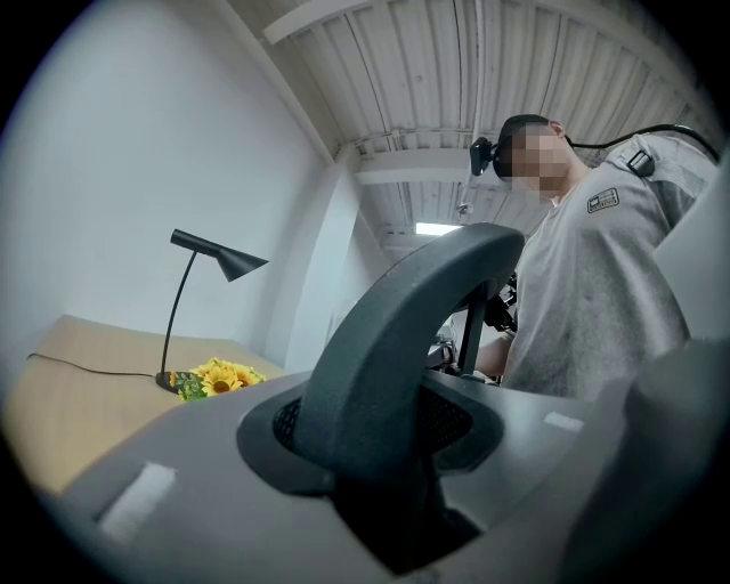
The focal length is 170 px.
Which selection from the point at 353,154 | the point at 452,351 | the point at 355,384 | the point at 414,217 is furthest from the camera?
the point at 414,217

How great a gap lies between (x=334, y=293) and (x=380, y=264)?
7.084ft

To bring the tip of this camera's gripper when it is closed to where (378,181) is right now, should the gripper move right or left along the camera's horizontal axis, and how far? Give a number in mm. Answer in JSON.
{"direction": "right", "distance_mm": 110}

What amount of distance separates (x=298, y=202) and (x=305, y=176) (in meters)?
0.271

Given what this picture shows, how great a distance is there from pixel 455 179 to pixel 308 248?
1.548 meters

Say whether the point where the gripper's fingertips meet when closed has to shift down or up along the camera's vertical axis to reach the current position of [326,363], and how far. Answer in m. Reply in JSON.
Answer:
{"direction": "up", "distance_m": 0.019}

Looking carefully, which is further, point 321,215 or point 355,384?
point 321,215

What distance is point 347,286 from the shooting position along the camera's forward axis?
2.489 meters

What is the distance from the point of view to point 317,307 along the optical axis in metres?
1.470

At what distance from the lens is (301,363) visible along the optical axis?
133.0 cm

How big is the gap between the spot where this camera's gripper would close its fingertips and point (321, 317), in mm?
1502

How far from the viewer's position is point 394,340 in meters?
0.070

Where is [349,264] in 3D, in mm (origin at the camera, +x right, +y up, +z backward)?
(-258, 325, -2464)

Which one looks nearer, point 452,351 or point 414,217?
point 452,351

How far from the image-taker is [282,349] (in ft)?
3.886

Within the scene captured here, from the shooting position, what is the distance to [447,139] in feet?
4.404

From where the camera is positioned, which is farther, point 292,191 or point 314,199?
point 314,199

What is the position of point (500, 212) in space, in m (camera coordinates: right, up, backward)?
(1.948, 1.085, -2.046)

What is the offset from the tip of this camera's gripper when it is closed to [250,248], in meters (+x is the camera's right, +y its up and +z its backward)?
(-0.812, 0.317, -0.926)

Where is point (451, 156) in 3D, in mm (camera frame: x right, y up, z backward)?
(835, 1297, -1379)

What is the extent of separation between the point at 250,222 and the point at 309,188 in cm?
70.8

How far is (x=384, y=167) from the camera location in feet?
5.190

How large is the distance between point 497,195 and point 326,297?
2460 millimetres

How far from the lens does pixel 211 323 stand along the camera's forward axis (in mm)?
829

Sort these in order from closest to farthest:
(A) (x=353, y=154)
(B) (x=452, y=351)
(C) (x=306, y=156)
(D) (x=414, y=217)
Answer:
1. (B) (x=452, y=351)
2. (C) (x=306, y=156)
3. (A) (x=353, y=154)
4. (D) (x=414, y=217)

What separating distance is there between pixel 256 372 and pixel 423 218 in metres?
3.005

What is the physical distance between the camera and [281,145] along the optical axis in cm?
103.2
